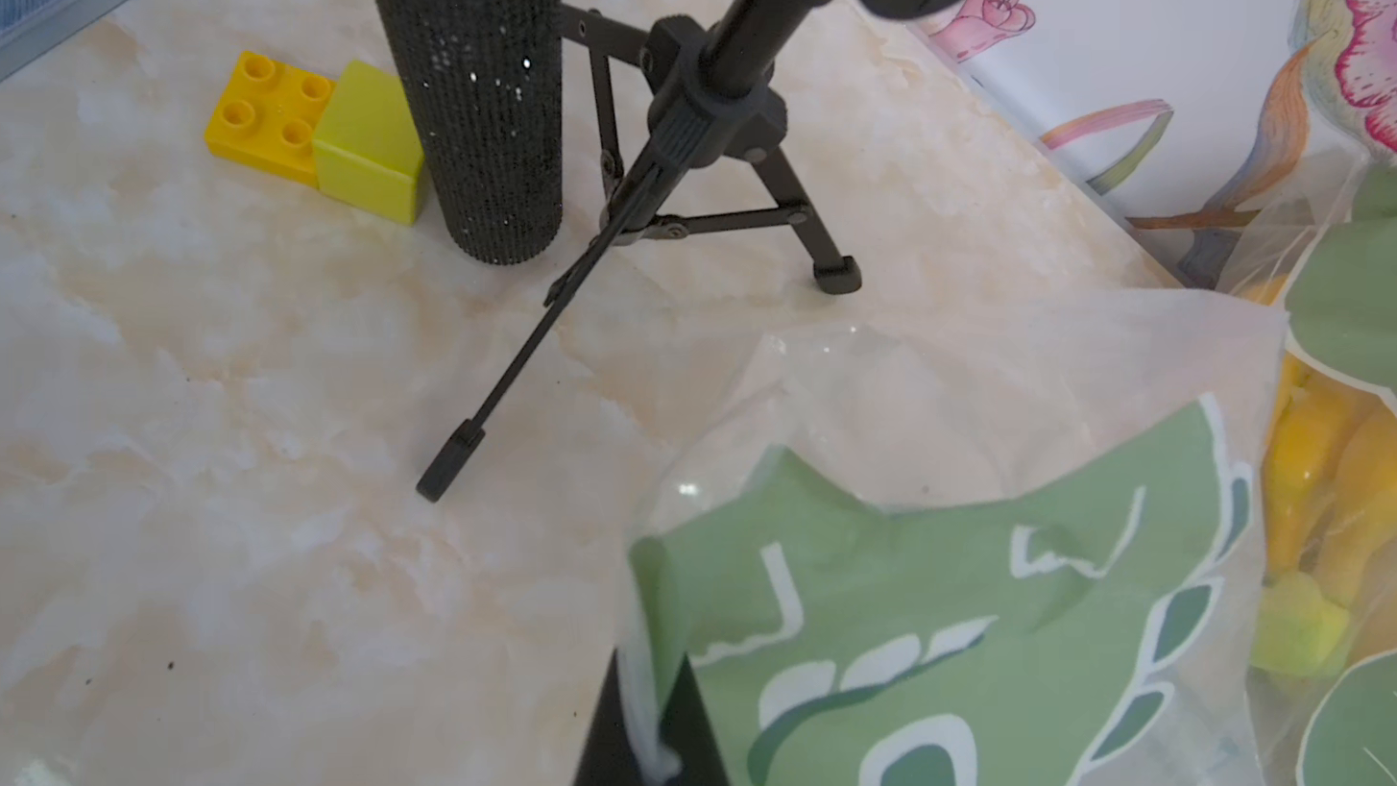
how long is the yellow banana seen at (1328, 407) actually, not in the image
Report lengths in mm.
~65 mm
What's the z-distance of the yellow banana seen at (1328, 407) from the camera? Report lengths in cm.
~25.5 cm
